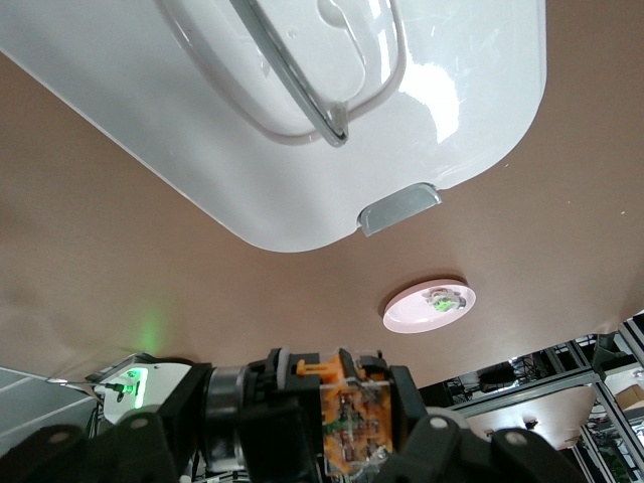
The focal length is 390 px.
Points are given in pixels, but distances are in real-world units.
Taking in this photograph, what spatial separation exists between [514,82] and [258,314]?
21.83 inches

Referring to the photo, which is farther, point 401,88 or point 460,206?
point 460,206

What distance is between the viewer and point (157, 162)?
234 millimetres

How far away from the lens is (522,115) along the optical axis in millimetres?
245

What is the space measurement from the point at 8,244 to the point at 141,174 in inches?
7.84

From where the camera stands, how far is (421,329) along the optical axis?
2.667 ft

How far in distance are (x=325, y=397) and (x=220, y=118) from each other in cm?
16.2

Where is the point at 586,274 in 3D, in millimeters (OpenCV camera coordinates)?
(520, 57, 771)

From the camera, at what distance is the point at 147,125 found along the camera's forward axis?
0.21m

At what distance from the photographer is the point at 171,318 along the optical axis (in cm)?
64.7

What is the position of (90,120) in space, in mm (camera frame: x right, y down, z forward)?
(-126, -67, 208)

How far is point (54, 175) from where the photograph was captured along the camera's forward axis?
1.291 ft

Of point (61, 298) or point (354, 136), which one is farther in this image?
point (61, 298)

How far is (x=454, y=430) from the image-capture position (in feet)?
0.35

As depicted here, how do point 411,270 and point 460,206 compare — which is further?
point 411,270

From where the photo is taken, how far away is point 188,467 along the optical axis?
14.1cm

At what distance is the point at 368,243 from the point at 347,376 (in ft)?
1.46

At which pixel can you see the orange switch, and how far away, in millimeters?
(347,411), 128 millimeters
